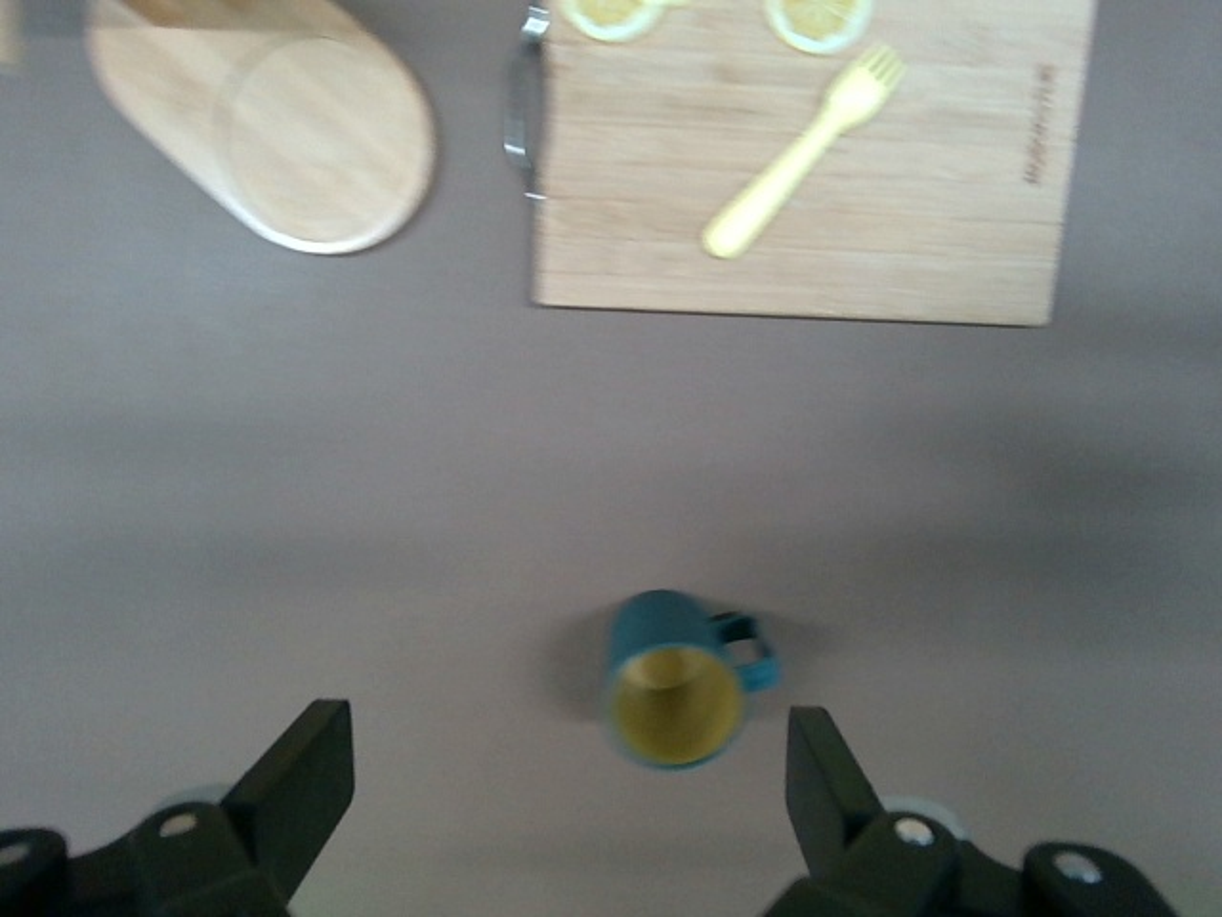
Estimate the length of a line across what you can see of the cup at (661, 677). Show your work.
True size ≈ 8.6 cm
Edges: (608, 659), (747, 707)
Size in pixels = √((747 − 608)² + (707 − 659)²) = 147 px
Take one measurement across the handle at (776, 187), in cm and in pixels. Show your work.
True size ≈ 10.6 cm
Edges: (710, 254), (835, 128)
Size in pixels = √((835 − 710)² + (254 − 128)²) = 177 px
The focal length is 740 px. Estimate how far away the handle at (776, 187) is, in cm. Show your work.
Depth = focal length × true size / size in pixels = 740 × 10.6 / 177 = 44.3 cm
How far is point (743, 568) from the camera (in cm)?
51.7
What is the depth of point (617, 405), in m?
0.495
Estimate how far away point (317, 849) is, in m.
0.133
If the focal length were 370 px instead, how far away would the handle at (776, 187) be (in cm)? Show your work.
Depth = focal length × true size / size in pixels = 370 × 10.6 / 177 = 22.2 cm
